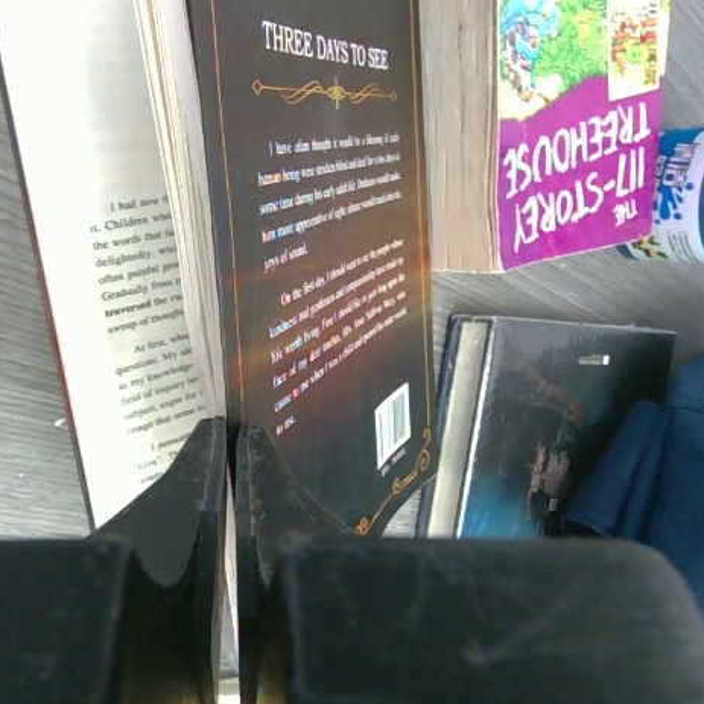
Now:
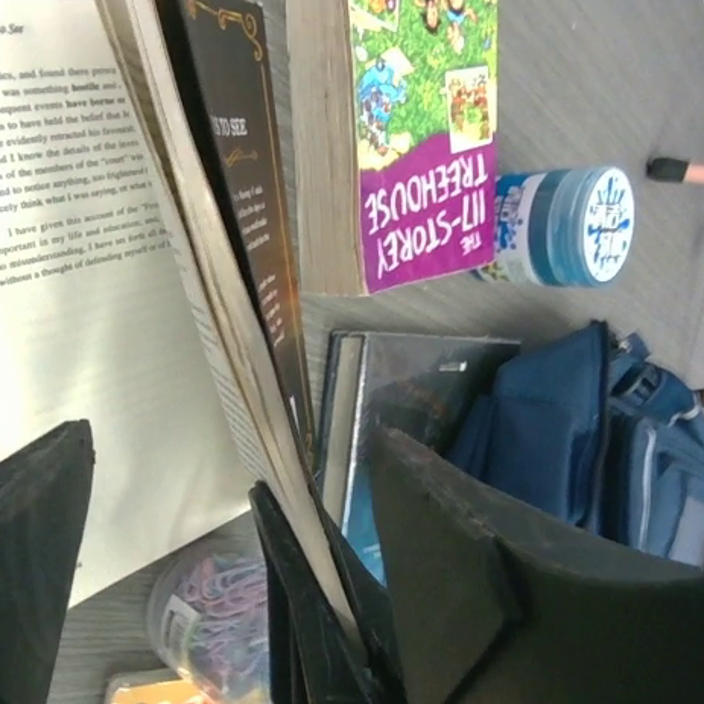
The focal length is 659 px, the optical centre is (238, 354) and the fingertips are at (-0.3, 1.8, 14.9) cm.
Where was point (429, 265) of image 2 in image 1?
[574, 237]
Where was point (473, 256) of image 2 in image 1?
[627, 227]
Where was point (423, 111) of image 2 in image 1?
[578, 48]
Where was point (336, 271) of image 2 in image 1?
[463, 242]
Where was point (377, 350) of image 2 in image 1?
[506, 337]
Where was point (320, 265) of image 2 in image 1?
[442, 234]
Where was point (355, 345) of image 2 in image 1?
[479, 331]
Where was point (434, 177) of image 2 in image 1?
[586, 130]
